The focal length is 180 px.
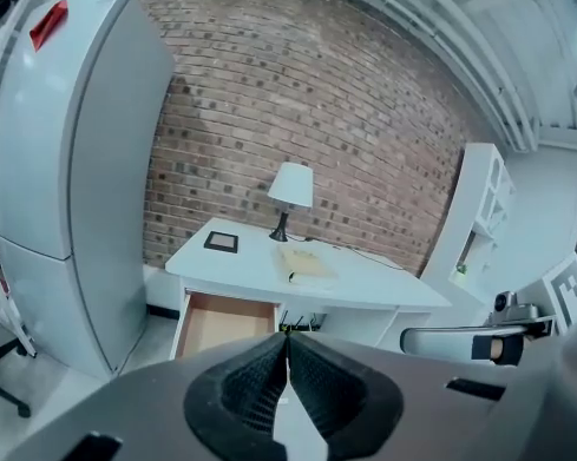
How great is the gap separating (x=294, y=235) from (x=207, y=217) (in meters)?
0.519

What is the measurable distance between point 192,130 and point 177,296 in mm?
995

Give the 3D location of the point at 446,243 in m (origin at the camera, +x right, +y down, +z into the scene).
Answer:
(1.360, 0.080, 1.255)

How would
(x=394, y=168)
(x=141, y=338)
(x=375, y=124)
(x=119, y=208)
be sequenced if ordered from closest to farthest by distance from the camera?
1. (x=119, y=208)
2. (x=141, y=338)
3. (x=375, y=124)
4. (x=394, y=168)

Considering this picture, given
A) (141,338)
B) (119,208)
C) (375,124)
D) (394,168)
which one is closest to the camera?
(119,208)

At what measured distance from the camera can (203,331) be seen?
499mm

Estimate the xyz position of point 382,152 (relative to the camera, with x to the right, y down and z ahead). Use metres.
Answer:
(0.614, -0.517, 1.064)

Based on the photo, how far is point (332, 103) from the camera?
912 mm

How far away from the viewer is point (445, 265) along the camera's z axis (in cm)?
121.4

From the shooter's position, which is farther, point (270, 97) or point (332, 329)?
point (332, 329)

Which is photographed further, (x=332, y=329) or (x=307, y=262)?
(x=332, y=329)

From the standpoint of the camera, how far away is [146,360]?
65.4cm

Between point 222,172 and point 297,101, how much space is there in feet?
1.837

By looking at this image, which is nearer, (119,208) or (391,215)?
(119,208)

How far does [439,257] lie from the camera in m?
1.288

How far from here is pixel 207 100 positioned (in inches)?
30.28

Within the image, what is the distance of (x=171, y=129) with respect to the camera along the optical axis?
76.4 cm

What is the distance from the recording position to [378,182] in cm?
111.5

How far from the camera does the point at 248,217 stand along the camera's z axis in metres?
0.991

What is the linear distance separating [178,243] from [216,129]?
66.3 cm

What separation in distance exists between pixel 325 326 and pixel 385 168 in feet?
3.854

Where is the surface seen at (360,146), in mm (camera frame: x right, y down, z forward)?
(440, -519, 1022)

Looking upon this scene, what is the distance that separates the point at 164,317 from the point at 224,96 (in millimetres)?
1412
